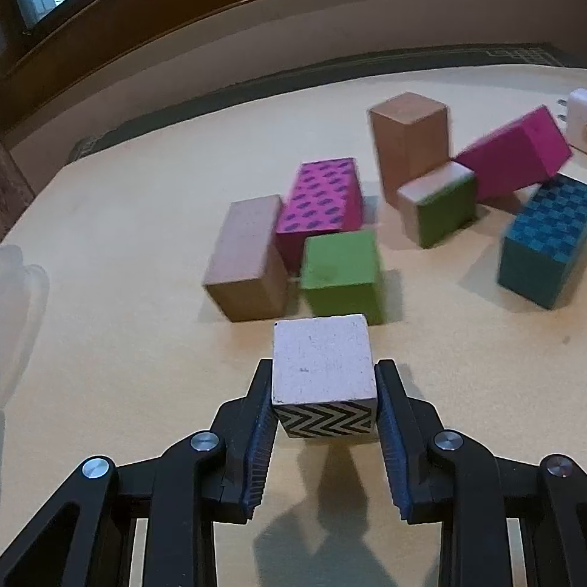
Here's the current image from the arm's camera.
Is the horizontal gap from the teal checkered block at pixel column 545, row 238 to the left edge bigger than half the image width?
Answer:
Yes.
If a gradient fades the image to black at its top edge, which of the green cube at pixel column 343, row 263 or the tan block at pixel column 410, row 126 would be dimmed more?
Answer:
The tan block.
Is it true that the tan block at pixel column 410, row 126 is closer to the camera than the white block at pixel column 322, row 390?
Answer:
No.
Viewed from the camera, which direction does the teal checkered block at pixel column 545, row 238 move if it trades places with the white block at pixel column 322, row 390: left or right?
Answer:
Left.
